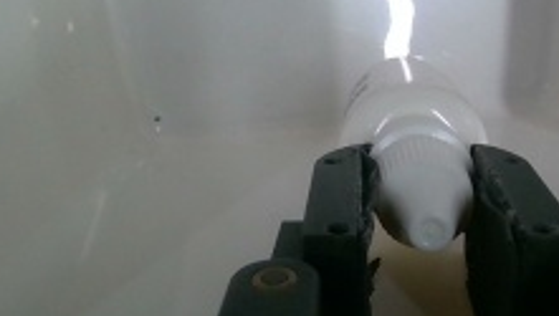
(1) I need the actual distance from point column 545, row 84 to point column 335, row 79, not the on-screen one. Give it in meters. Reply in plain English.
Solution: About 0.078 m, straight-line.
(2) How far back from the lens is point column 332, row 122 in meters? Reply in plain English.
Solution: The camera is 0.198 m from point column 332, row 122.
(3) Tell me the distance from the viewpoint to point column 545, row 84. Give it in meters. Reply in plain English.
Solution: Maybe 0.190 m.
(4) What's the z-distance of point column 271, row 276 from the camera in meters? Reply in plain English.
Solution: Maybe 0.074 m.
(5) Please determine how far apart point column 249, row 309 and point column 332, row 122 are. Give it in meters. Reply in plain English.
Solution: That's roughly 0.137 m.
